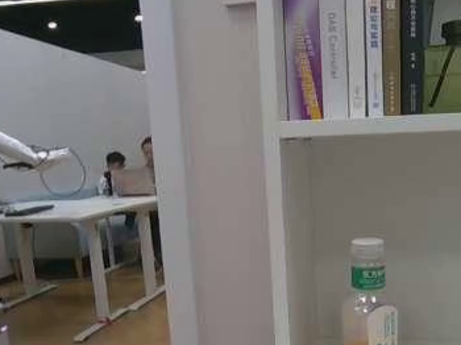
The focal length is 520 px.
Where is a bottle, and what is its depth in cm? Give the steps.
Position in the image: (370, 321)
Edge pixels: (343, 322), (397, 322)
Span in the image = 397 − 343 = 54 px
True span ≈ 6.5 cm
Distance = focal length × true span / span in the image = 520 × 6.5 / 54 = 62.6 cm
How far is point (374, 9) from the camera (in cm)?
58.6
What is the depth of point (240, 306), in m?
0.892
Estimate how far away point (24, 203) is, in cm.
363.8
